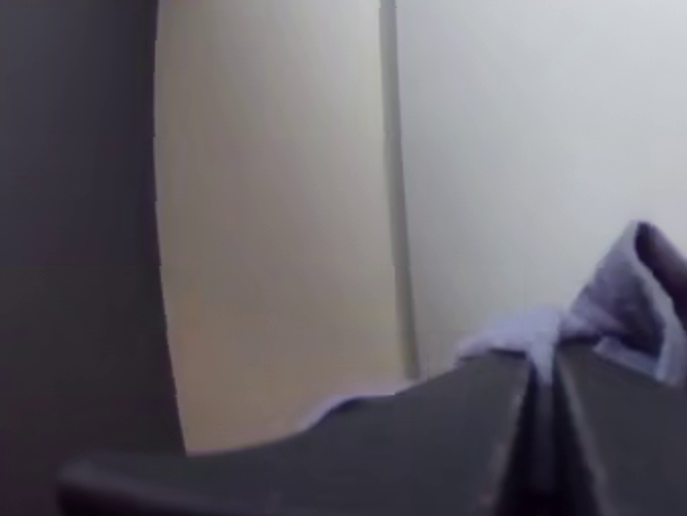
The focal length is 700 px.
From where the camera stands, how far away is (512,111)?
63.7 cm

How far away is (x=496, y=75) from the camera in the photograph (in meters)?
0.646

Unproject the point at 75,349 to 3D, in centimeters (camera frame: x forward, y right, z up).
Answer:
(109.0, -45.1, -15.6)

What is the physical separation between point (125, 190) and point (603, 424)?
3.818 feet

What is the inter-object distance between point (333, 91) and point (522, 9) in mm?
280

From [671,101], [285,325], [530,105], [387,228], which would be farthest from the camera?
[285,325]

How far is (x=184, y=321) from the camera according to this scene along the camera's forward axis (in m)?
1.155

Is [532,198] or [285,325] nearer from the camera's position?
[532,198]

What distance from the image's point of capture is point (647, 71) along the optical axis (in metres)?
0.528

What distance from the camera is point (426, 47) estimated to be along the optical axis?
2.334 ft

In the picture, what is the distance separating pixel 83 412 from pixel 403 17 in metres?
0.808

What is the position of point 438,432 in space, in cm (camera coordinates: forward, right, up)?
(6.5, 0.8, -1.7)

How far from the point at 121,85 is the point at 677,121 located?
926 mm

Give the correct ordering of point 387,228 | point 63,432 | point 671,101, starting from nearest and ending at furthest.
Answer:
1. point 671,101
2. point 387,228
3. point 63,432

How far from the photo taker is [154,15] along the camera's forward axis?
3.795 ft

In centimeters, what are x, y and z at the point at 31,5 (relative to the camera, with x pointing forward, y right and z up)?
(101.5, -53.9, 38.3)

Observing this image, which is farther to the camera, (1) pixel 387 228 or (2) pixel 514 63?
(1) pixel 387 228

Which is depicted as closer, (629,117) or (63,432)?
(629,117)

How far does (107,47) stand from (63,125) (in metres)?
0.154

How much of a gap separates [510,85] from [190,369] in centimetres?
76.1

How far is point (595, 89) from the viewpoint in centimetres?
56.8

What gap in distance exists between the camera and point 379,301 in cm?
79.4

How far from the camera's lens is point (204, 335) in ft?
3.628
